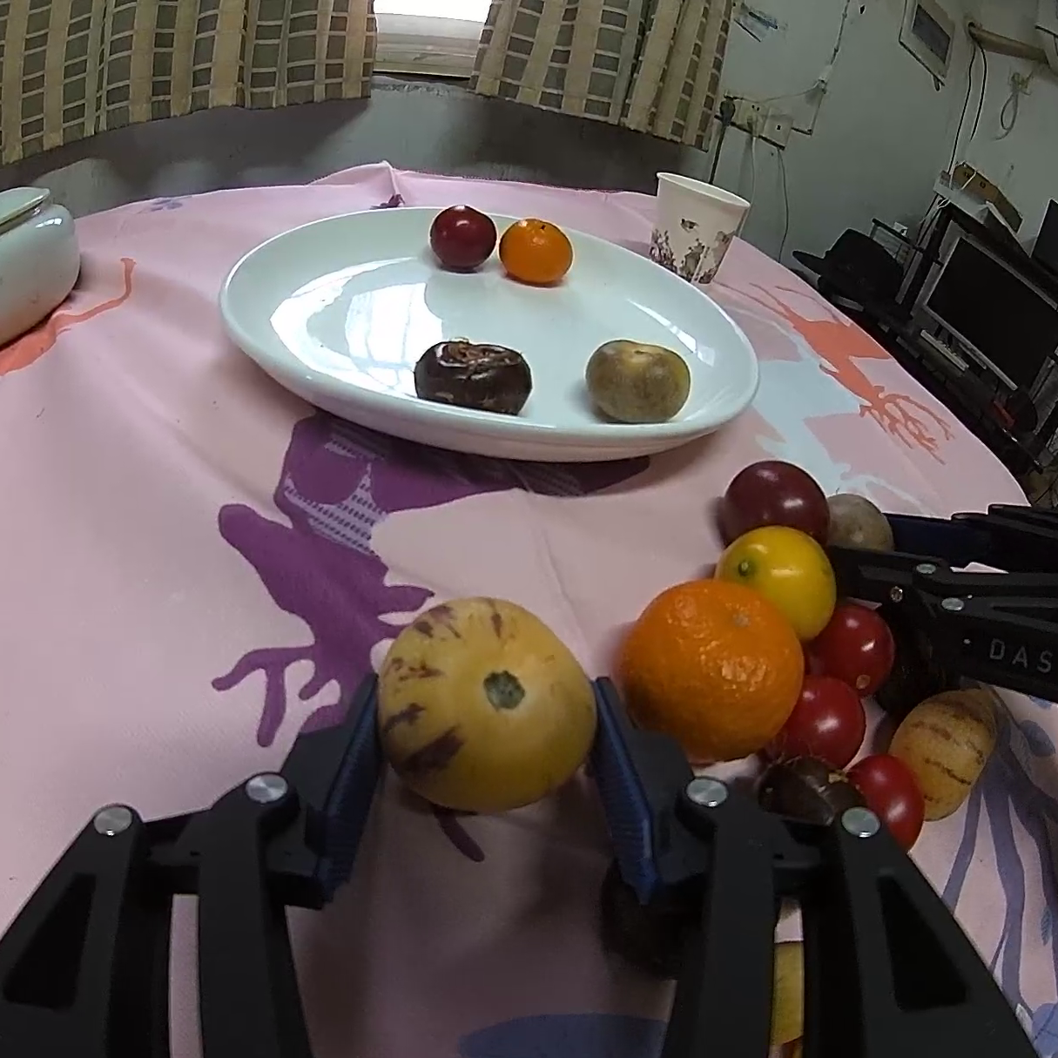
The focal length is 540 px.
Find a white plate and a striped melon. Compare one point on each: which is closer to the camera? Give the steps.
White plate: pixel (311, 288), depth ≈ 24.3 cm
Striped melon: pixel (485, 702), depth ≈ 9.7 cm
Compare the depths: 9.7 < 24.3
Closer to the camera: striped melon
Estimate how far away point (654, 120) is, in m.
0.664
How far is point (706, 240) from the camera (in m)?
0.313
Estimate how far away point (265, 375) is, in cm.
19.9
